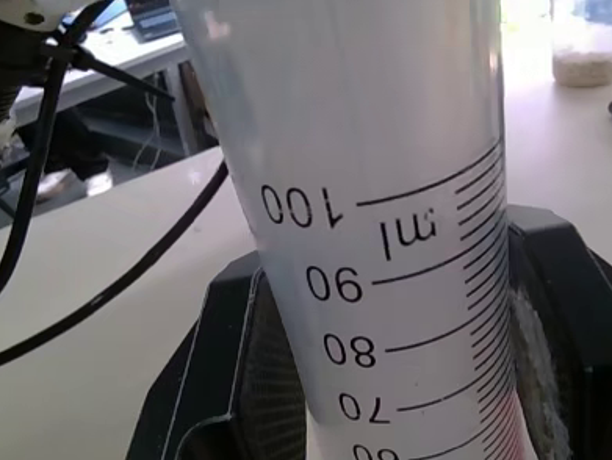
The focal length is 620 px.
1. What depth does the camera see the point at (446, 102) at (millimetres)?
The camera is 65 mm from the point at (446, 102).
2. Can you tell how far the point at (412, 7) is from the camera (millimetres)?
Maybe 61 mm.
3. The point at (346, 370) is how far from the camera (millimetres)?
I'd say 79 mm.
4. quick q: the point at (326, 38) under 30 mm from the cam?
No
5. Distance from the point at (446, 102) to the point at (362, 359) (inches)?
Around 1.3 in.
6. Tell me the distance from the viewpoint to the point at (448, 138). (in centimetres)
About 6.6 cm.
